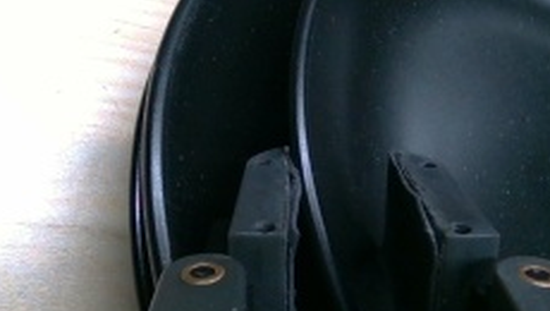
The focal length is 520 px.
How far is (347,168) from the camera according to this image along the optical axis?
0.427ft

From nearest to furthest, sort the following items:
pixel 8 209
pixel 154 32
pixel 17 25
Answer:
pixel 8 209 < pixel 17 25 < pixel 154 32

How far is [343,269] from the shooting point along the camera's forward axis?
0.318 ft

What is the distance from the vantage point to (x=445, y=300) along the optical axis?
76 mm

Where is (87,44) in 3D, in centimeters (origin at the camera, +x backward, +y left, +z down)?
(-14.1, 5.0, -2.9)

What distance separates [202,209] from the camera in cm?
10.1

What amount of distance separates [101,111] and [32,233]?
0.036 meters

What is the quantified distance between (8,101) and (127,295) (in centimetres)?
5.3

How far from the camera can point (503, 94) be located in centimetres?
19.1

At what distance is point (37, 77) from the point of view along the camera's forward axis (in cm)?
13.0

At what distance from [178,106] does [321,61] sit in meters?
0.048

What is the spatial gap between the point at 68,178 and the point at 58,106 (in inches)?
0.76

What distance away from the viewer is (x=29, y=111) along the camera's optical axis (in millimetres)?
125

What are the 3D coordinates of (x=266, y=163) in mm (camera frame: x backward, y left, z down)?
(-104, 2, 2)

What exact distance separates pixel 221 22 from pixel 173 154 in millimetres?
48

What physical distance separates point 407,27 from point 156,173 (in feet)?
0.383

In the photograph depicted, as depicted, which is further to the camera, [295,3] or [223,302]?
[295,3]

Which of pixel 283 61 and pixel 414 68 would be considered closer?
pixel 283 61

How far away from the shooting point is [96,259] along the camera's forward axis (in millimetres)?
116

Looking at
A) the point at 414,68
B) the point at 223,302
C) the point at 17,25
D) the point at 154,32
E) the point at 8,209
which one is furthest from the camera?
the point at 414,68

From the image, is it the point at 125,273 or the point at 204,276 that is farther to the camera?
the point at 125,273

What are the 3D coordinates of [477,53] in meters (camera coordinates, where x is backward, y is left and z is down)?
(-0.192, -0.076, -0.038)

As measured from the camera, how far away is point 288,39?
0.153 m
